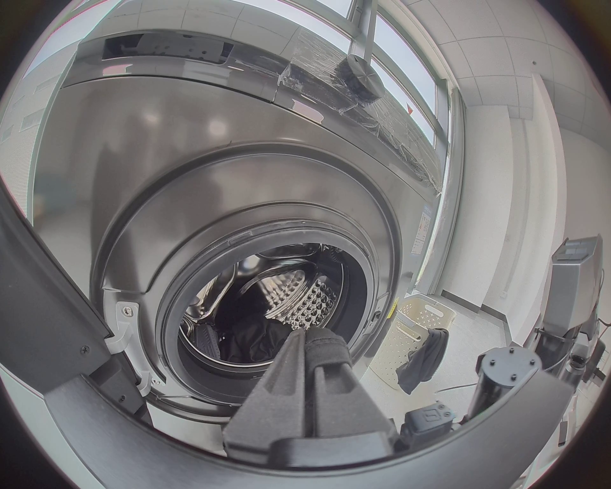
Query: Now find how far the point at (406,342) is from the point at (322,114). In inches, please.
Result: Approximately 29.2 inches.
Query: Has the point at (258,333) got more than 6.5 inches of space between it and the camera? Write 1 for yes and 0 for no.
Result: 1
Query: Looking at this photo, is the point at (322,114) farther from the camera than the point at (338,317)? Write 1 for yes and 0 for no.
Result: 0
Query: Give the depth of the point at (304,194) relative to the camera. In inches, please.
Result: Approximately 6.2 inches.
